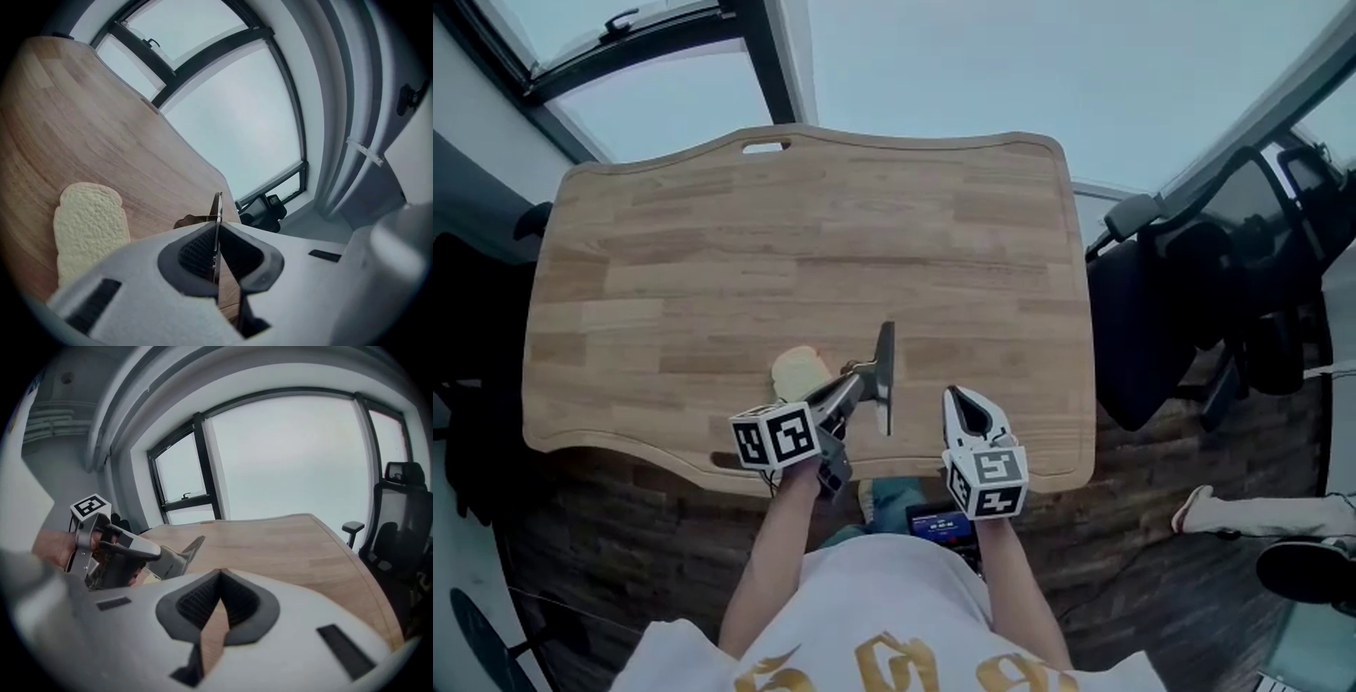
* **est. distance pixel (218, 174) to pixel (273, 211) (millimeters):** 989
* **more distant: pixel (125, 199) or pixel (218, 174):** pixel (218, 174)
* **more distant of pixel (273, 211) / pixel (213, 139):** pixel (273, 211)
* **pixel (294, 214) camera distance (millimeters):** 1879
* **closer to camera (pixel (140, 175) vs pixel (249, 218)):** pixel (140, 175)
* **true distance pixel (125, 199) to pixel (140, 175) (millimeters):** 70
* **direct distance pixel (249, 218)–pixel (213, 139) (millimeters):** 949
